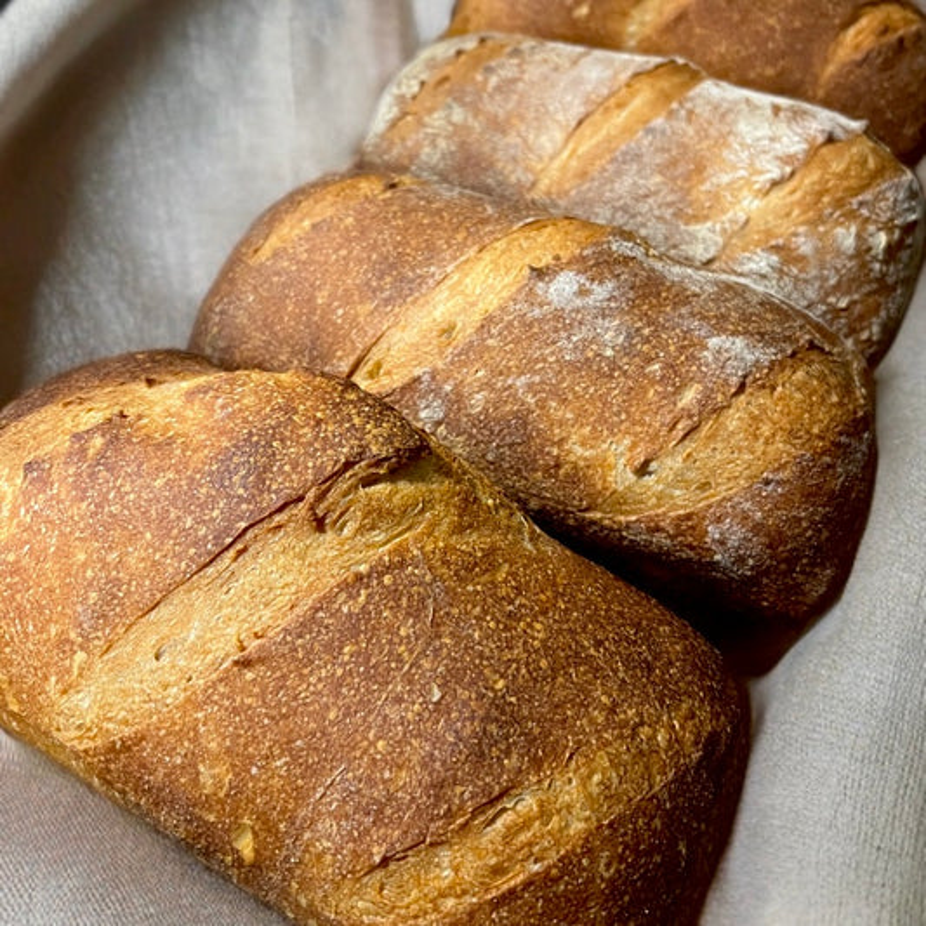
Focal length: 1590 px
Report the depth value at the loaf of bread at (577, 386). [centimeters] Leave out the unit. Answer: 48.9
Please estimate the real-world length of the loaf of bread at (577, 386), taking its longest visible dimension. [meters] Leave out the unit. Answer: 0.210
